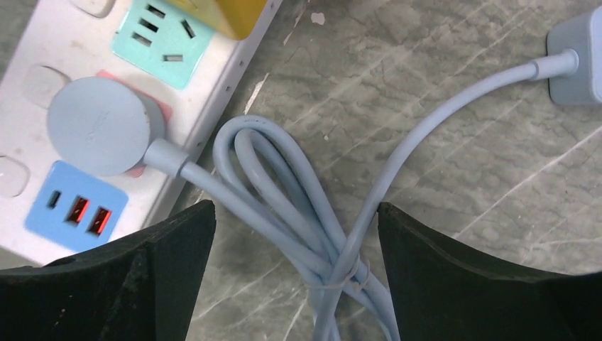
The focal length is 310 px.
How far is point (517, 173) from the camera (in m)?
0.171
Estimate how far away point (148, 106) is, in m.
0.116
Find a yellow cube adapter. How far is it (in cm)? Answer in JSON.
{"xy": [231, 15], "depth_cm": 10.9}
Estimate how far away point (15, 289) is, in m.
0.048
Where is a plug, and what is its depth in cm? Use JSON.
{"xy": [576, 89], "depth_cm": 15.0}
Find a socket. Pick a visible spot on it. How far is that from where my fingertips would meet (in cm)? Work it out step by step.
Where the fingertips would meet: pixel (294, 208), depth ≈ 14.9 cm
Socket: pixel (162, 40), depth ≈ 12.5 cm
Ahead = object depth - fingertip depth = 12.5 - 14.9 = -2.4 cm
Right of the fingertips ≈ -5.3 cm
Down from the fingertips ≈ -7.1 cm
Distance = √(ahead² + right² + down²) = √((-2.4)² + (-5.3)² + (-7.1)²) = 9.2 cm
